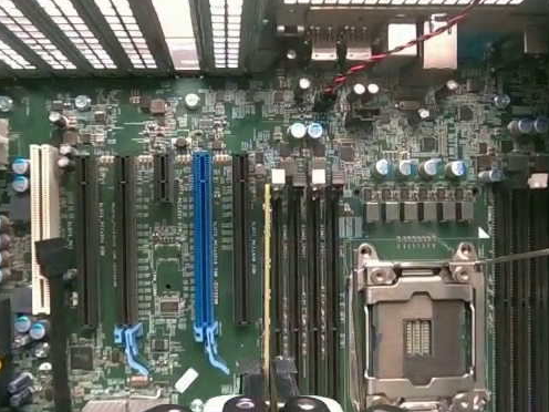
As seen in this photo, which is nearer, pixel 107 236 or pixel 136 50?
pixel 136 50

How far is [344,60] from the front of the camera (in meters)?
0.238

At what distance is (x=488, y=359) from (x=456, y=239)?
0.069 meters

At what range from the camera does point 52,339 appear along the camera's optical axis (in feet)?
0.691

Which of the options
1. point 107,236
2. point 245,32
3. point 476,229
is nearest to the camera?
point 245,32

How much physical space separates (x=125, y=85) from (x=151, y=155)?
40mm

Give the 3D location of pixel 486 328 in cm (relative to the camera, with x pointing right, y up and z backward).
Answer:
(11.8, -6.8, -24.7)

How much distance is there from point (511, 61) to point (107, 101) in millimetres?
217

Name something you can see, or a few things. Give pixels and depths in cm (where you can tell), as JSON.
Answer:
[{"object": "ram", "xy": [266, 273]}, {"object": "motherboard", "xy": [167, 119], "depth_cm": 23.4}]

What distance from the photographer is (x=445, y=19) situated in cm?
21.9

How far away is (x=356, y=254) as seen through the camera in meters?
0.241

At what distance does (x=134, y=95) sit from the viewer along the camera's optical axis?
0.232 m

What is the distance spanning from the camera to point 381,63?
0.232 m

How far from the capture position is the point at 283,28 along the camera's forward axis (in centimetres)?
21.5

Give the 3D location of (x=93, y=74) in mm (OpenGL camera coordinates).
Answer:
(-96, 70, -227)

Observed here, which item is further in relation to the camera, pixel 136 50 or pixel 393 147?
pixel 393 147

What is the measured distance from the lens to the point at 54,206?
0.219 m

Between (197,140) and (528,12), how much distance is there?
176mm
